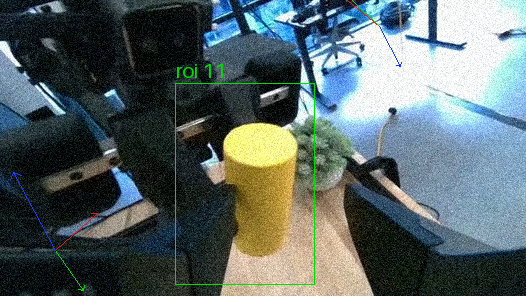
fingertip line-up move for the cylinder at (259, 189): 14 mm to the left / 2 mm up
